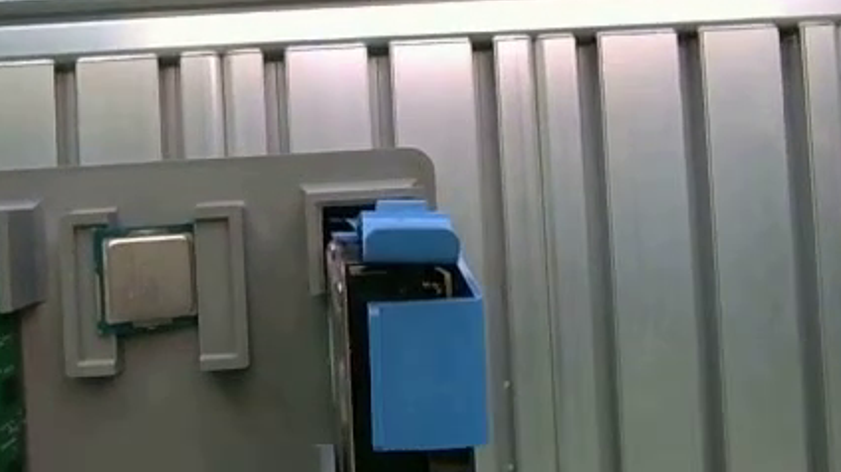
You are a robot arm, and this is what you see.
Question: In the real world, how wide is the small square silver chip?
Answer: ~0.031 m.

